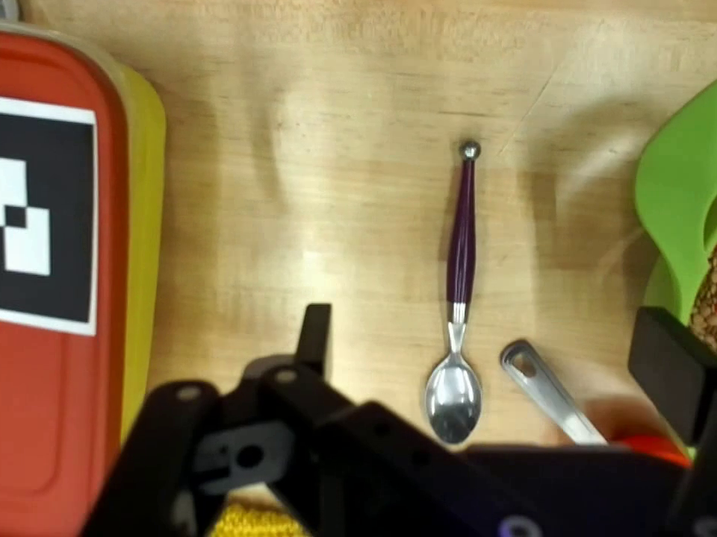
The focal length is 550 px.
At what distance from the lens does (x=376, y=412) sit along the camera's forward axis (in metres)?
0.095

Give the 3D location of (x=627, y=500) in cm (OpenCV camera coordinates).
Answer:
(4.2, 3.6, 8.3)

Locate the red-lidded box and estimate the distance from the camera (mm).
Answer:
(18, 380), 242 mm

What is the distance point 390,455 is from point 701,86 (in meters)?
0.271

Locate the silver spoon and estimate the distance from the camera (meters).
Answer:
[459, 291], 0.293 meters

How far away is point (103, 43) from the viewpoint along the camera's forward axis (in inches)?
11.18

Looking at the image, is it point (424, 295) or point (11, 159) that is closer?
point (11, 159)

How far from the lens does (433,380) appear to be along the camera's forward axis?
30.9 cm

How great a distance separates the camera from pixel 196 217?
300mm

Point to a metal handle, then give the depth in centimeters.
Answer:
(555, 403), 30.2 centimeters

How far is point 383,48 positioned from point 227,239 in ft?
0.423

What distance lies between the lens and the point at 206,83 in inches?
11.18

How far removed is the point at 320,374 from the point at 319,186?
17.9cm

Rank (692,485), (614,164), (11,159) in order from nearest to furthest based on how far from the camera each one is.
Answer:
(692,485), (11,159), (614,164)

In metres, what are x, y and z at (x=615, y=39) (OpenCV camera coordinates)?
(0.126, -0.113, 0.263)

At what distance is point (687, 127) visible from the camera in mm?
206

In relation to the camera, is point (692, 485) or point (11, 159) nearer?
point (692, 485)

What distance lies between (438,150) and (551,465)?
0.213 metres

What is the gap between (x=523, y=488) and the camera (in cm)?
8.4

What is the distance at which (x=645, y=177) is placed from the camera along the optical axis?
8.16 inches

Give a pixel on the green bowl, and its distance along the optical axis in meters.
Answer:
(682, 174), 0.200 meters
